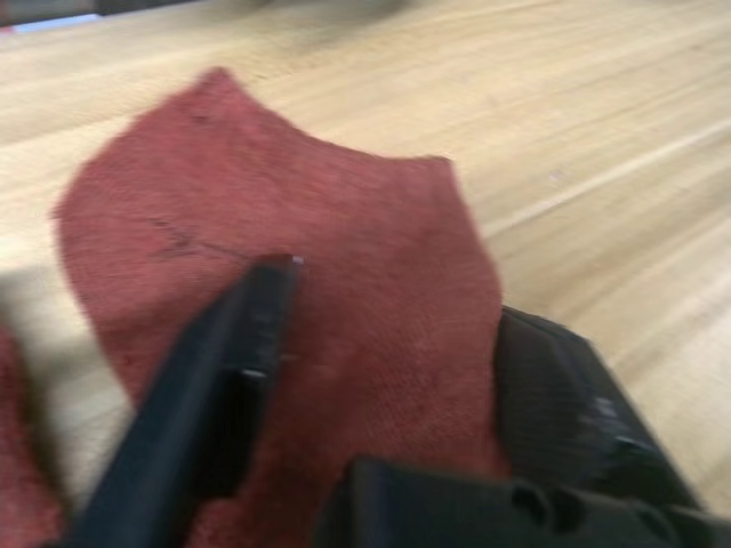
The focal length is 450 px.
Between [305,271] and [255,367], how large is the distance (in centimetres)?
4.1

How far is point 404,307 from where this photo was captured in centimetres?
10.0

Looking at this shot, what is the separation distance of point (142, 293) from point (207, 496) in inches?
1.78

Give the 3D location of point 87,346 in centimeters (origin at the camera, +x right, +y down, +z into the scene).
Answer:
(-6.7, 1.7, 10.7)

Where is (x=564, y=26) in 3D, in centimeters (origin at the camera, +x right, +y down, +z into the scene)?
(9.1, -11.4, 20.7)

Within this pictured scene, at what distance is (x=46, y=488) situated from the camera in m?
0.08

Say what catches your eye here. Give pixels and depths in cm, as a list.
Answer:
- red sock [343,251]: 10.7 cm

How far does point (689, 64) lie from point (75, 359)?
26.6 centimetres

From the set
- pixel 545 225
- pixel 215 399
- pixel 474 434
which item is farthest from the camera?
pixel 545 225

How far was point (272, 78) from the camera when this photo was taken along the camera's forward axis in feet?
0.52

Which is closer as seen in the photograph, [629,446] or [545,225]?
[629,446]

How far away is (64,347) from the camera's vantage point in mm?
106

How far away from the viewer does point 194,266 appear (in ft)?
0.31

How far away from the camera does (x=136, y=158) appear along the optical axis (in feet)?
0.36

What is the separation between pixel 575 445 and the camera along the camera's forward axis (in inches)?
2.80

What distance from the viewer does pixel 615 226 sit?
0.479ft

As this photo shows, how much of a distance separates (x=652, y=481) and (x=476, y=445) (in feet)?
0.10

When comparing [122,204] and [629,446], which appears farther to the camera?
[122,204]
